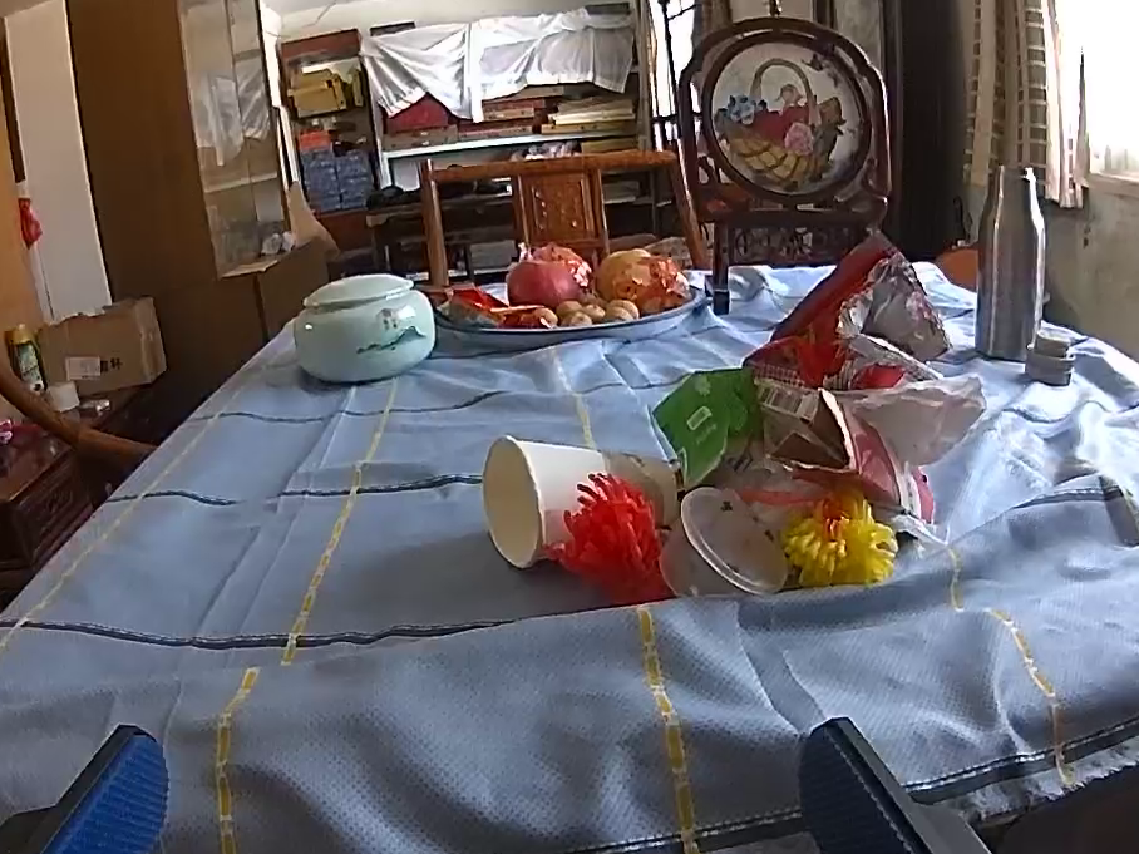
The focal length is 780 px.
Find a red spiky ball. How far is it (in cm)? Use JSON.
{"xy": [615, 532], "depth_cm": 32.9}
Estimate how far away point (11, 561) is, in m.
1.632
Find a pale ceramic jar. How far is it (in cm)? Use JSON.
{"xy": [364, 325], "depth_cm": 69.5}
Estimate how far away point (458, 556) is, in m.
0.407
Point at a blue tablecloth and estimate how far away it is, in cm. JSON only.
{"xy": [358, 689], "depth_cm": 28.0}
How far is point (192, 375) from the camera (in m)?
2.615
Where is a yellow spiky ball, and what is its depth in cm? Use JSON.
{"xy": [841, 548], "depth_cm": 30.6}
